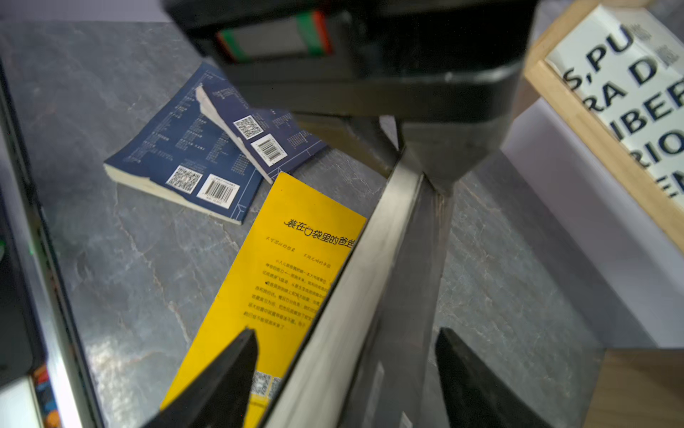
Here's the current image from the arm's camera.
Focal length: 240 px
Would the hand remain short of the yellow book at (281,259) following a 240mm forward move along its axis? Format: JSON
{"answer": false}

Determine the left-right offset of the yellow book at (281,259) from the fingertips. Use mm. Format: JSON Use signs: + is right.
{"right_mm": -61}

